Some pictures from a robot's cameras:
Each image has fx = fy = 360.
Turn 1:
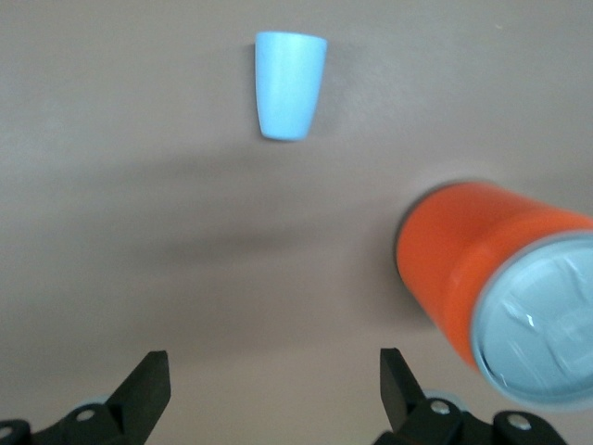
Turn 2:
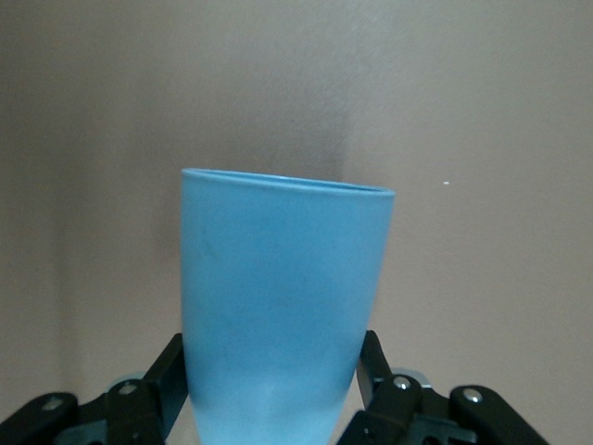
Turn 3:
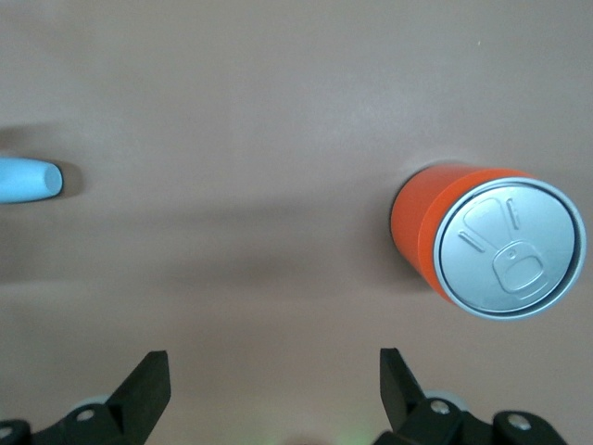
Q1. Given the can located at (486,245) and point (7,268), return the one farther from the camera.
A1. point (7,268)

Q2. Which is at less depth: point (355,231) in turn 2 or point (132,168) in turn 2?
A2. point (355,231) in turn 2

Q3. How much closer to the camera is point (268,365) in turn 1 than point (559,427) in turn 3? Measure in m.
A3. 0.114 m

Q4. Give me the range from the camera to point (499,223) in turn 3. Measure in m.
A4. 0.400 m

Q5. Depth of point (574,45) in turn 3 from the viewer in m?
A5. 0.539 m

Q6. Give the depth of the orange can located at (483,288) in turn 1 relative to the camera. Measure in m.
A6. 0.303 m

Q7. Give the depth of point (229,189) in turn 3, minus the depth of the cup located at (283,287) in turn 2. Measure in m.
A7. 0.504 m

